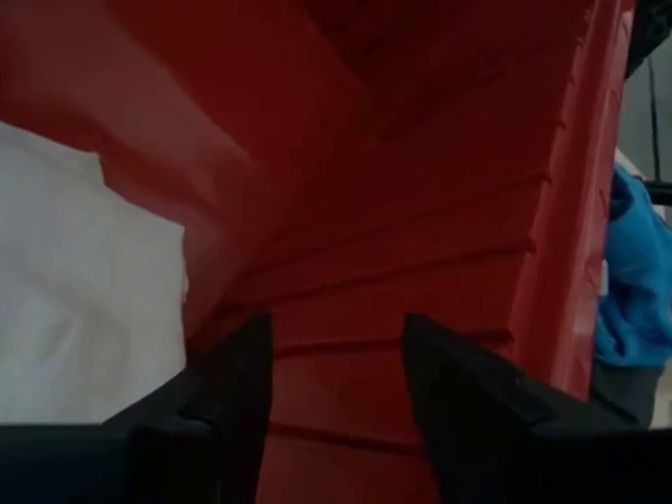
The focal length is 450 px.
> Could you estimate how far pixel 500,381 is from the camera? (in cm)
7.2
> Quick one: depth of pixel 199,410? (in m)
0.060
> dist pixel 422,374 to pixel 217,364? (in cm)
4.2
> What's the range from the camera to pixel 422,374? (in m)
0.093
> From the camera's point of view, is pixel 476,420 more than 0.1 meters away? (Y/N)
N
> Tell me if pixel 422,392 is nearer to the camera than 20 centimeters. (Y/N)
Y
